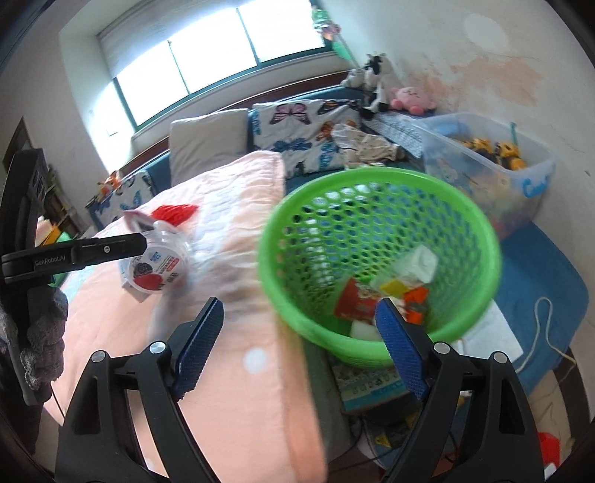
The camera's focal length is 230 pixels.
Q1. i need the depth for the bottle near column 413, row 273
Use a full sentence.
A1. Relative to the camera, the bottle near column 413, row 273 sits at a depth of 30.4 centimeters.

Q2. Please tell me whether the red wrapper near column 353, row 301 or point column 395, row 145 is farther from the camera. Use a full sentence.
A2. Comparing the red wrapper near column 353, row 301 with point column 395, row 145, the object at greater depth is point column 395, row 145.

Q3. please estimate depth for point column 113, row 155
Use a full sentence.
A3. From the viewpoint of this photo, point column 113, row 155 is 135.8 centimeters away.

Q4. Point column 180, row 304 and point column 329, row 316: which of them is farther from the lens? Use a full sentence.
A4. Depth comparison of point column 180, row 304 and point column 329, row 316: the farther is point column 329, row 316.

Q5. Which has the lower depth value, point column 283, row 224 or point column 253, row 142? Use a full sentence.
A5. Of point column 253, row 142 and point column 283, row 224, the one nearer the lens is point column 283, row 224.

